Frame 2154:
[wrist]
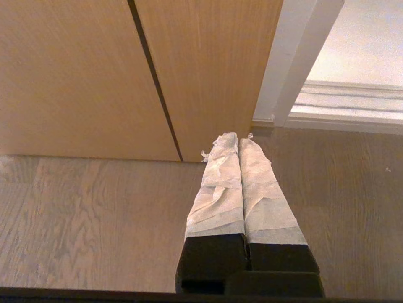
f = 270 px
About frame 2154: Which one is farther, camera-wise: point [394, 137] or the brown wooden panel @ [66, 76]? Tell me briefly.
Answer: Farther: point [394, 137]
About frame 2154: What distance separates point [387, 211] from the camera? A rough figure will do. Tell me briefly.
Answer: 707 millimetres.
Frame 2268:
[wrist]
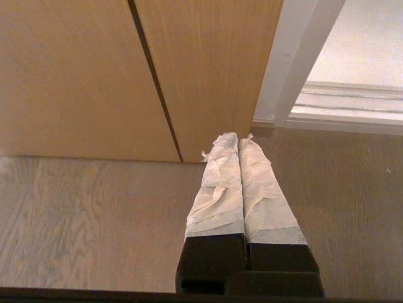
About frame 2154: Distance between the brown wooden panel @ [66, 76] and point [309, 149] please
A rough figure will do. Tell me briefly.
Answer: ~639 millimetres
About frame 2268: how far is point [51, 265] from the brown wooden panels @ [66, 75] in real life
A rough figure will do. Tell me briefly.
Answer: Just about 516 millimetres.
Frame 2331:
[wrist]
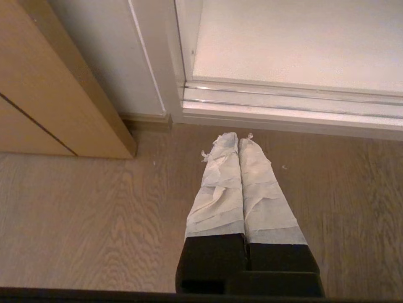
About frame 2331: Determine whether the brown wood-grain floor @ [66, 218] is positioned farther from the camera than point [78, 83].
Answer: yep
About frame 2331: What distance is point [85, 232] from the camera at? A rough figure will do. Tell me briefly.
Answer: Somewhere near 716 millimetres.
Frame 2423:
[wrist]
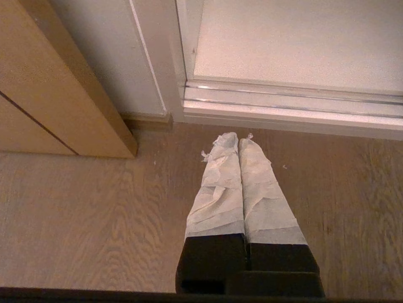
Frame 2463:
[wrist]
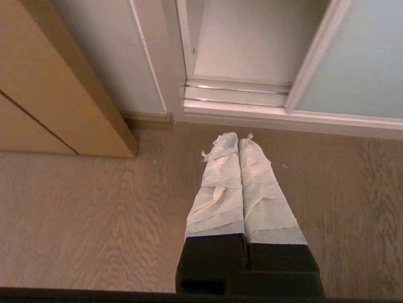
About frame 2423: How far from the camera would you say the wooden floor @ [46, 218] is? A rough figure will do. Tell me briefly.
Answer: 733 millimetres, roughly.
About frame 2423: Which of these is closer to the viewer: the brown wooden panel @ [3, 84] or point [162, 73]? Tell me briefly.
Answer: The brown wooden panel @ [3, 84], it seems.
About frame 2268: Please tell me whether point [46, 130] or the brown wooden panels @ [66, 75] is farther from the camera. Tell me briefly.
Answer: Point [46, 130] is the farther one.
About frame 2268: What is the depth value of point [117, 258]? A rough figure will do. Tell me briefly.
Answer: Close to 695 millimetres.
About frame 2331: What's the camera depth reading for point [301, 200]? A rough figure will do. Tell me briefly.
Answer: Around 726 millimetres.
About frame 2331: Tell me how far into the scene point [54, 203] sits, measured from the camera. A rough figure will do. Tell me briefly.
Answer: Estimated at 747 millimetres.
